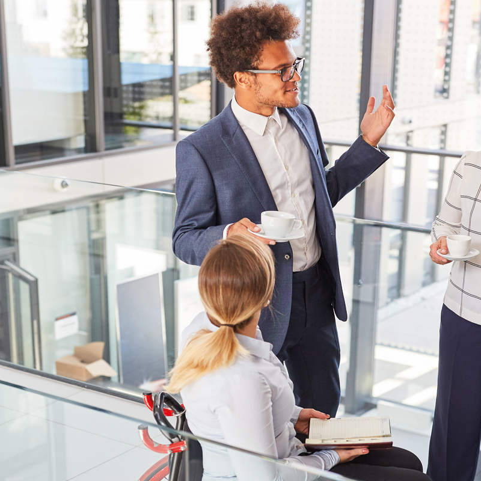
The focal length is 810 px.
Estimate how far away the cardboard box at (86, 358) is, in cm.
472.3
